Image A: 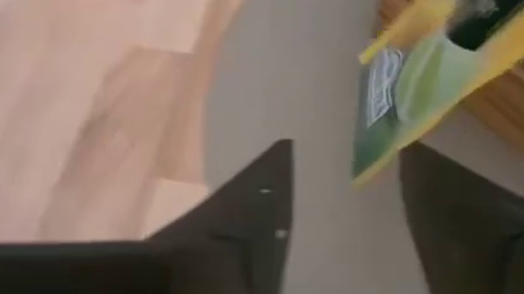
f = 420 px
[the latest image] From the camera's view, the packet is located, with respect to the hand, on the right.
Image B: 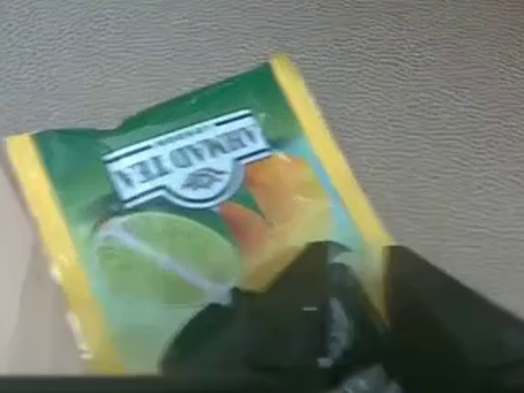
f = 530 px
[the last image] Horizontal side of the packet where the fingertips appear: right
